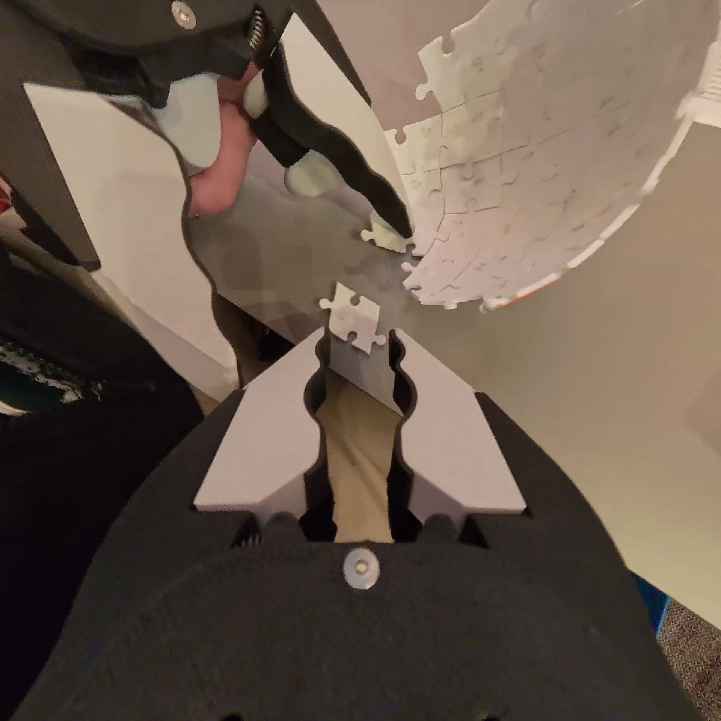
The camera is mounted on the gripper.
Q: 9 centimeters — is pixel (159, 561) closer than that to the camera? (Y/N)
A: Y
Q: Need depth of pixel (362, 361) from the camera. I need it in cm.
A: Estimated at 16.5 centimeters.
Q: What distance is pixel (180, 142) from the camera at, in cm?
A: Looks like 10.8 centimeters.
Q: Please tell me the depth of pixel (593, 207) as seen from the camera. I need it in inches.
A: Its depth is about 3.8 inches.
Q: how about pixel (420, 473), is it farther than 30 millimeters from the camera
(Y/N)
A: Y
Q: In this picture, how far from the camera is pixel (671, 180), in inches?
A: Somewhere near 6.0 inches.
